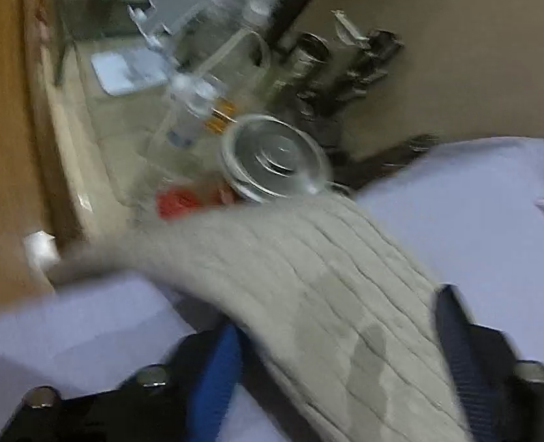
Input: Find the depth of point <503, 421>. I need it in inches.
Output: around 2.6 in
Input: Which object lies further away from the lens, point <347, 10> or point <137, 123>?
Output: point <347, 10>
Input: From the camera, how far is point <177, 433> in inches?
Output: around 2.7 in
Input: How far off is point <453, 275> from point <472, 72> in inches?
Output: around 16.0 in
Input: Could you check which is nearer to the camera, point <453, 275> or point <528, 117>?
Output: point <453, 275>
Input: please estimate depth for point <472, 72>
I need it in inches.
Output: around 18.7 in
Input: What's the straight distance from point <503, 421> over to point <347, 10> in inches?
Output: around 26.2 in
